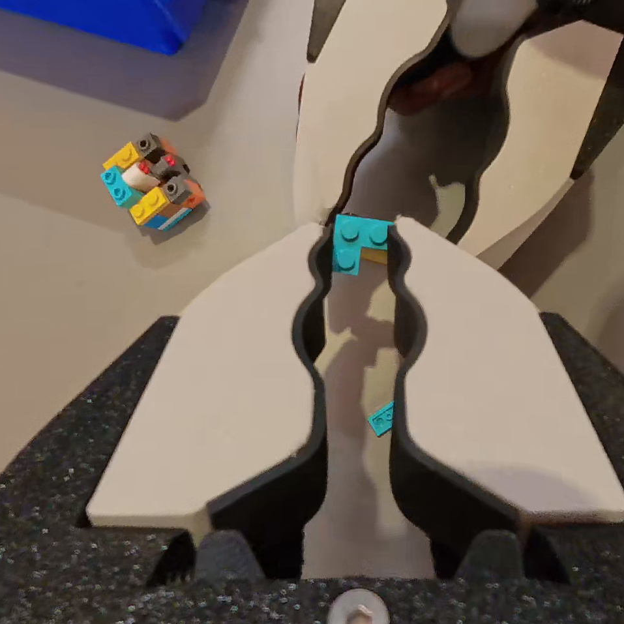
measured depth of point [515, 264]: 8.6 inches
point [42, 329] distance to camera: 9.4 inches
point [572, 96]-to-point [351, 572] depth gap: 3.0 inches
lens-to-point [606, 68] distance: 5.2 inches
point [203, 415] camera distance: 3.1 inches
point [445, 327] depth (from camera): 3.6 inches
